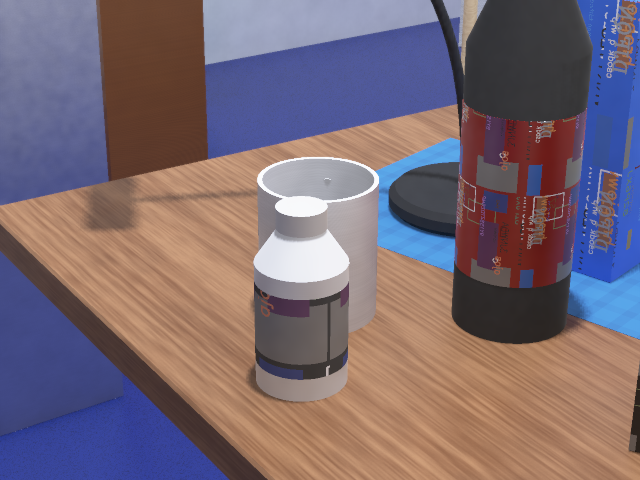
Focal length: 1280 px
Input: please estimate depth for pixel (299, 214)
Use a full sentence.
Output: From the look of it, pixel (299, 214) is 71.9 centimetres from the camera.
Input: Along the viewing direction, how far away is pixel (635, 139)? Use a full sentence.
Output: The depth of pixel (635, 139) is 85.9 centimetres.
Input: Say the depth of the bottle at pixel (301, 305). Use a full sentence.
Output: The distance from the camera to the bottle at pixel (301, 305) is 72.5 centimetres.
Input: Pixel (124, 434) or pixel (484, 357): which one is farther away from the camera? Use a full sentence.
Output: Comparing pixel (124, 434) with pixel (484, 357), the object at greater depth is pixel (124, 434).
